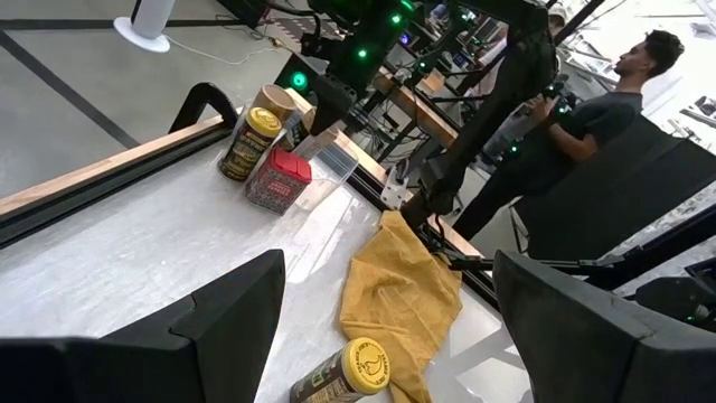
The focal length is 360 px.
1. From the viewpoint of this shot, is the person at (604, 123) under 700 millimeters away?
No.
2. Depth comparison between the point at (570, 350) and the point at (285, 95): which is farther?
The point at (285, 95).
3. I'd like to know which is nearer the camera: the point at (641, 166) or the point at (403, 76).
The point at (403, 76).
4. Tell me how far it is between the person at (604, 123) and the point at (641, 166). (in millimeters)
2154 millimeters.
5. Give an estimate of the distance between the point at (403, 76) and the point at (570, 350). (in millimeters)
1810 millimeters.
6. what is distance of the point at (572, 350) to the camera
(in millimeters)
74 millimeters.
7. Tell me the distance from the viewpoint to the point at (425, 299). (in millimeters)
644 millimeters.
